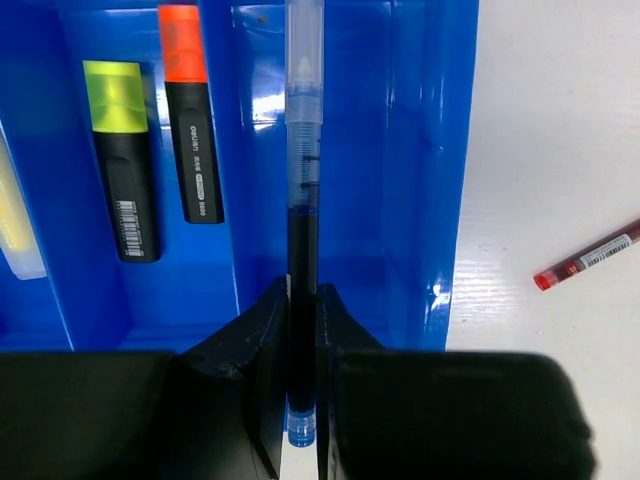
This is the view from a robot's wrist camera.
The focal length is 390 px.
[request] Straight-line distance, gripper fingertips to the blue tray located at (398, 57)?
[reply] Roughly 12.4 cm.
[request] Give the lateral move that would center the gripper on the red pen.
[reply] Right by 19.4 cm.
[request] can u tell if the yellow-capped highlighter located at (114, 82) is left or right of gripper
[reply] Left.
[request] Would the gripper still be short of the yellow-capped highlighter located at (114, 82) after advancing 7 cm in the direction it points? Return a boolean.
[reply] True
